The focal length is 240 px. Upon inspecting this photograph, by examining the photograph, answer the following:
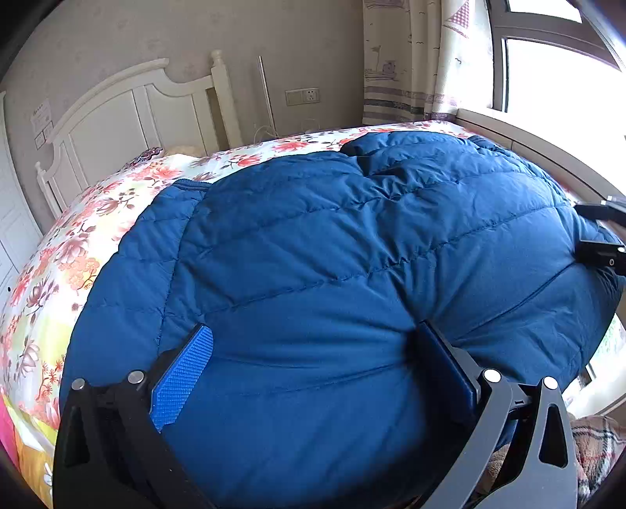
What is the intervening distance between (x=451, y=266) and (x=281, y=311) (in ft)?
0.326

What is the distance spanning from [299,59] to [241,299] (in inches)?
48.22

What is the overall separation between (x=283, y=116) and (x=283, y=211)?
112.2cm

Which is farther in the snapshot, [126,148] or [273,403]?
[126,148]

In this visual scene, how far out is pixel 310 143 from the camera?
444 mm

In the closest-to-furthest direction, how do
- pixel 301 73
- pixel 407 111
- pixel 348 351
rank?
pixel 348 351 → pixel 407 111 → pixel 301 73

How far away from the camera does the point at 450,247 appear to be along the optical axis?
13.2cm

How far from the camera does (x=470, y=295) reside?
114 mm

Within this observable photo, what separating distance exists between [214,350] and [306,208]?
4.12 inches

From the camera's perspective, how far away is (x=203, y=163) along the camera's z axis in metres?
0.464

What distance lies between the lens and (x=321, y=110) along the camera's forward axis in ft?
3.493

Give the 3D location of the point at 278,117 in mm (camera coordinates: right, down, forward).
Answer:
(-181, -702, 1043)

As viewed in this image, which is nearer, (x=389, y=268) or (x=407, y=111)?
(x=389, y=268)

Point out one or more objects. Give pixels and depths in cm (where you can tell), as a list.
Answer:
- big blue quilted jacket [333, 255]: 13.3 cm
- white headboard [129, 114]
- floral bedsheet [78, 251]
- curtain [411, 63]: 60.7 cm
- bright window [556, 78]

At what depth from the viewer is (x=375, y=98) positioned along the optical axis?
815mm

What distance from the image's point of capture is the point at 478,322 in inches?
4.11

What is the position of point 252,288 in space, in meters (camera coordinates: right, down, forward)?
(-0.034, 0.016, 0.127)

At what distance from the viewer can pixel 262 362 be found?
4.24 inches
